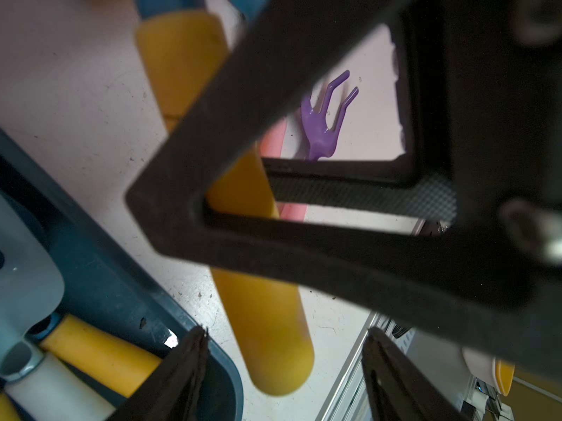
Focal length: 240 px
I need to know if the surface at x=119, y=131 is closer than 20 cm to the camera.
A. No
B. Yes
-> B.
Estimate the camera's range to the surface at x=109, y=61.
A. 64.2 cm
B. 14.9 cm
C. 31.0 cm
D. 133.0 cm
-> B.
How much greater is the camera distance to the surface at x=339, y=87 than to the surface at x=48, y=159?
A. 8.8 cm
B. 14.0 cm
-> B.
